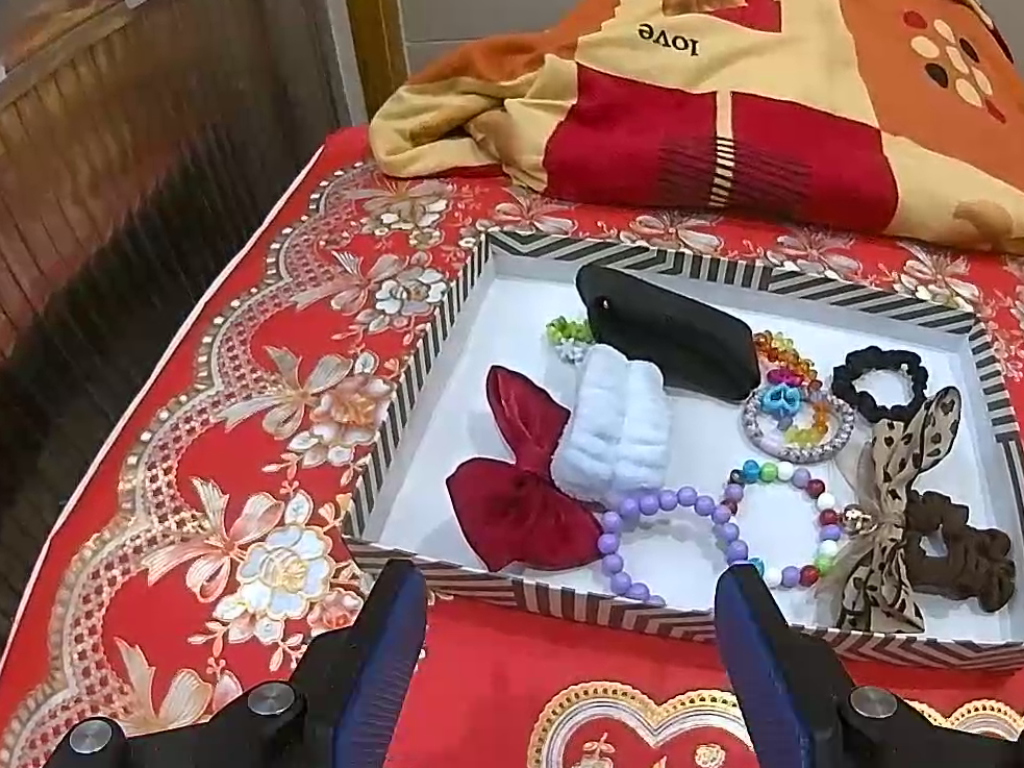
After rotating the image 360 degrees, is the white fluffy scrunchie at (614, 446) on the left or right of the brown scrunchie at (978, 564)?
Left

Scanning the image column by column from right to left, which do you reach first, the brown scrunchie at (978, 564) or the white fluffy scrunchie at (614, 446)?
The brown scrunchie

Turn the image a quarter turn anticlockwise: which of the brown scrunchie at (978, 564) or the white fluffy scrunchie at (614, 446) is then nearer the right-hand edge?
The brown scrunchie

